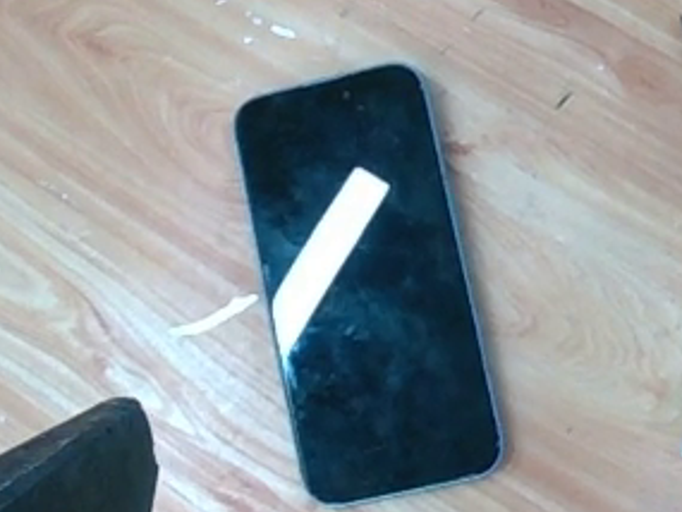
- farther from camera: the surface at (29, 197) or the surface at (467, 439)?
- The farther one is the surface at (29, 197).
- Depth to the phone @ (369, 281), please.
- Looks like 35.6 cm.
- What's the range from the camera to the surface at (367, 142)?
- Maybe 36.1 cm.
- The surface at (520, 56) — depth?
- The camera is 36.4 cm from the surface at (520, 56).
- How far does the surface at (135, 336) lie from the point of view of this shot?
- 37.9 cm from the camera.
